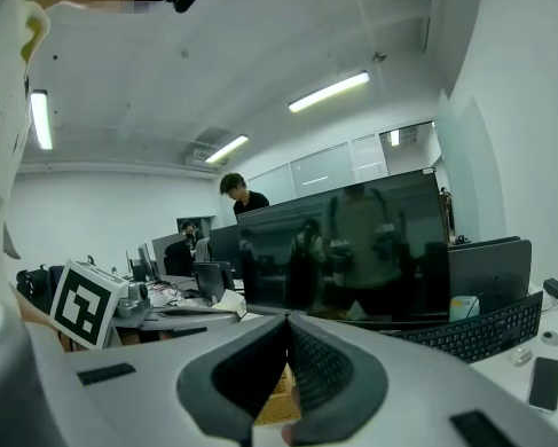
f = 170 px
### How long would a straight line from pixel 358,122 to pixel 141,125 be, in meters? Round it.
3.8

### From where this photo was taken, how far away is pixel 281,293, in meters? Round it.
0.5

### Estimate depth: pixel 141,125. I need it in meters. Round it.
2.5

### distance camera pixel 232,109
I need it in meters. Round it.
2.9

### Report the point-to-point distance between pixel 224,224 and pixel 410,104. I need it in meters. Round it.
4.6

### Distance of pixel 358,122 from the lens, in meters? Round it.
2.4

